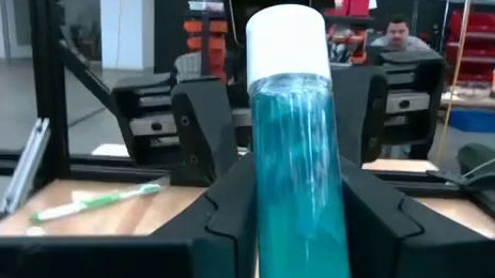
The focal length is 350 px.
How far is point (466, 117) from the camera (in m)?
3.44
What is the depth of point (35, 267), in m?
0.04
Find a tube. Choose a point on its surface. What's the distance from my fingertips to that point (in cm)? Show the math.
Where the fingertips would meet: at (290, 164), depth: about 10.9 cm
Tube: at (302, 221), depth: about 7.4 cm
Forward = object depth - fingertip depth = 7.4 - 10.9 = -3.5 cm
Right of the fingertips: about -0.1 cm
Down from the fingertips: about 0.6 cm
Distance = sqrt(forward^2 + right^2 + down^2) = sqrt((-3.5)^2 + (-0.1)^2 + 0.6^2) = 3.6 cm
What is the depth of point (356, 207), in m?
0.07
